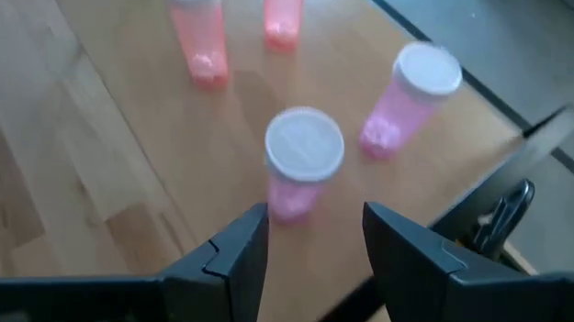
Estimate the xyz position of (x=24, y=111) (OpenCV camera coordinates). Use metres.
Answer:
(-0.285, -0.054, 0.326)

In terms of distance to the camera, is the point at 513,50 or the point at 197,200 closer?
the point at 197,200

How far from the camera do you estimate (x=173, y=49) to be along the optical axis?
0.629ft

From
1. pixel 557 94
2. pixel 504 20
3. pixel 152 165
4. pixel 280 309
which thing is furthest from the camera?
pixel 504 20

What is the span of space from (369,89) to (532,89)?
1.943 m

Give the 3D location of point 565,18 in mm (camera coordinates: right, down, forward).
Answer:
(1820, -932, 1906)

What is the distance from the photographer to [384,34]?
0.215 m

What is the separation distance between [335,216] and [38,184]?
0.303m

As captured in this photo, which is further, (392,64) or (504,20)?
(504,20)

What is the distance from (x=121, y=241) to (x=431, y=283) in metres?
0.288

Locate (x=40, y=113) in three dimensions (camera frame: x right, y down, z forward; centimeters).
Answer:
(-26.8, -5.2, 32.7)

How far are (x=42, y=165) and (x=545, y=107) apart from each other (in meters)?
2.071

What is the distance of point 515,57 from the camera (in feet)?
5.561

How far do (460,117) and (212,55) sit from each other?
0.156m

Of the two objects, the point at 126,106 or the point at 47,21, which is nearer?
the point at 126,106

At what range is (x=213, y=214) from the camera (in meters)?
0.149

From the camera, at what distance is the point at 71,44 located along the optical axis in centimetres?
37.2

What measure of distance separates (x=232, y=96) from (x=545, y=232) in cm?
157.0

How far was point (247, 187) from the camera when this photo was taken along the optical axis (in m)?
0.156

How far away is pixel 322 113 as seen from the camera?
18.1cm

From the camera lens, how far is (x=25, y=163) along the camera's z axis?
30.1 cm

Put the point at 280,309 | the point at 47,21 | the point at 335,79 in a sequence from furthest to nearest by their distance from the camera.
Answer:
the point at 47,21 > the point at 335,79 > the point at 280,309

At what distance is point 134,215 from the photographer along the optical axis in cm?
29.0
